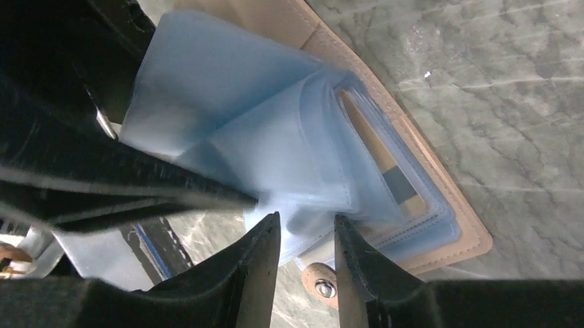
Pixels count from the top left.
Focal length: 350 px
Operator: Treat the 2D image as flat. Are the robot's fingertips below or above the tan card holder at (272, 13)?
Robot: In the 2D image, the robot's fingertips are below the tan card holder at (272, 13).
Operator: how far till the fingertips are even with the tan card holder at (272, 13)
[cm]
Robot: The tan card holder is 6.0 centimeters ahead.
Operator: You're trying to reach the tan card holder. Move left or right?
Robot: Left, that's it.
